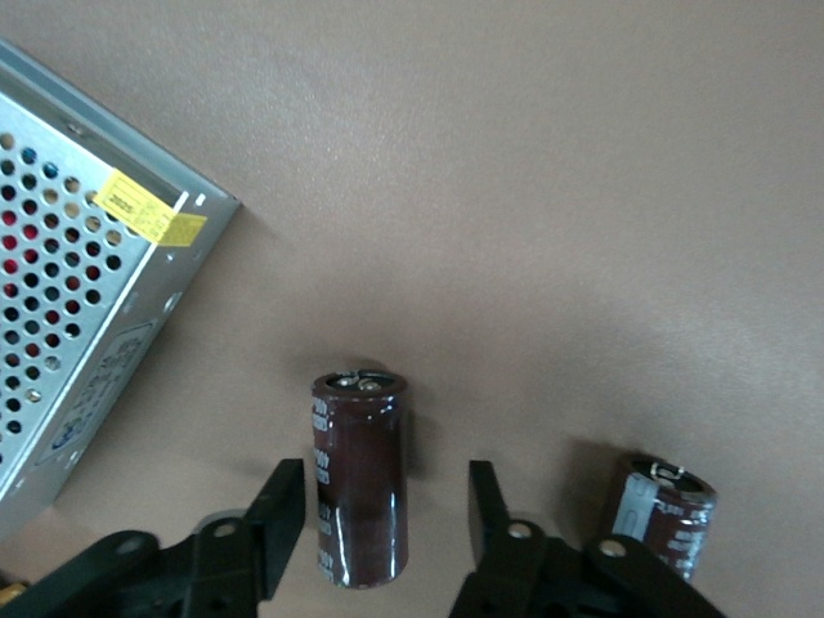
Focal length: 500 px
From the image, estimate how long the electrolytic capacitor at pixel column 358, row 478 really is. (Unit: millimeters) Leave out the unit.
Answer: 65
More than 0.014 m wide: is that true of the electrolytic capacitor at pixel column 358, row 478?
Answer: Yes.
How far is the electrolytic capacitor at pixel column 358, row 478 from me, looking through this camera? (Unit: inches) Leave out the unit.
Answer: 6
